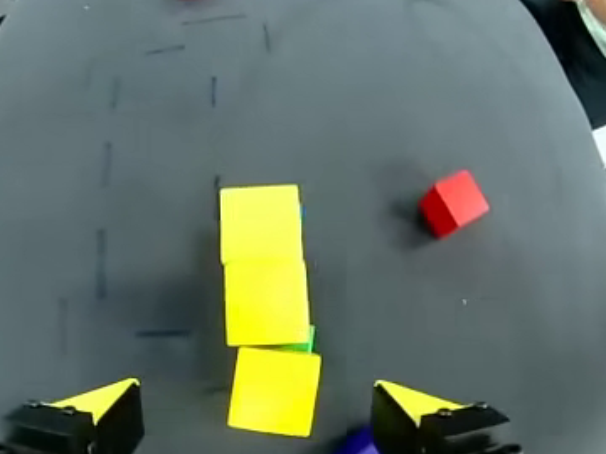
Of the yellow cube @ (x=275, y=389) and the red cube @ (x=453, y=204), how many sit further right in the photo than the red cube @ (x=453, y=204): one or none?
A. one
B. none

B

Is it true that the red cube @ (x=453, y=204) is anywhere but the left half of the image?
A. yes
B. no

A

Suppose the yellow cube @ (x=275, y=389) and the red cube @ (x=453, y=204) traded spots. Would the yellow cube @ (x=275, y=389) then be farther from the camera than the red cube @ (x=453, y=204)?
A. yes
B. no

A

